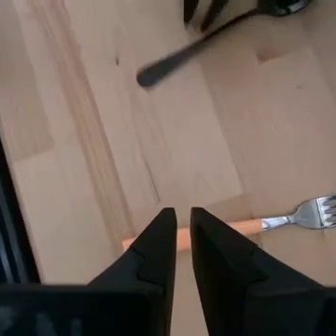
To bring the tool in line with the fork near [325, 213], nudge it right.
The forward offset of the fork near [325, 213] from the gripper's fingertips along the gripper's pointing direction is 110 millimeters.
